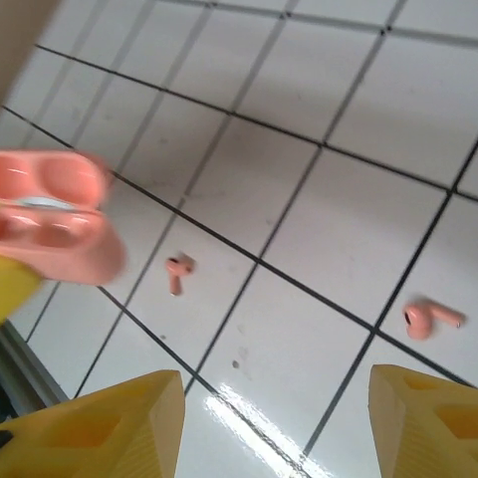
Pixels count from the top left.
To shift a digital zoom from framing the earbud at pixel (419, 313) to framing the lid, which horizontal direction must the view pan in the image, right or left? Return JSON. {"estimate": "left"}
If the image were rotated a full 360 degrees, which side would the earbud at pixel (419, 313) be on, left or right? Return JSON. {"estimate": "right"}
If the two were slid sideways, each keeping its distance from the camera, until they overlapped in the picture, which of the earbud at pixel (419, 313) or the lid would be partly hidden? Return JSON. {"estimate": "the earbud"}
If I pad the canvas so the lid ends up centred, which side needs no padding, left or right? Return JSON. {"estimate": "right"}
